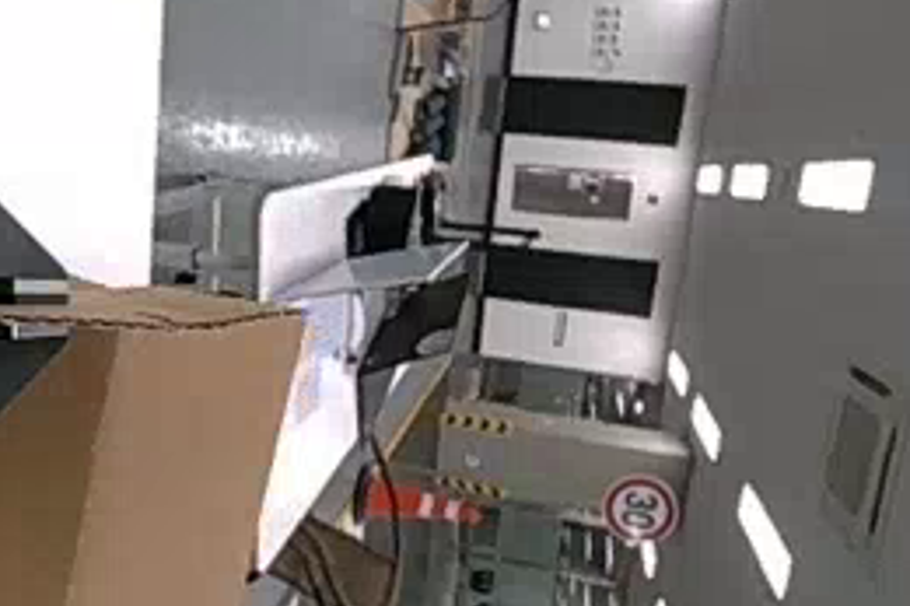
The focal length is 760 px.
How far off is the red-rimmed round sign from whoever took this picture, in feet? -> 16.4 feet.
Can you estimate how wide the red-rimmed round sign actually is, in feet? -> 1.5 feet.
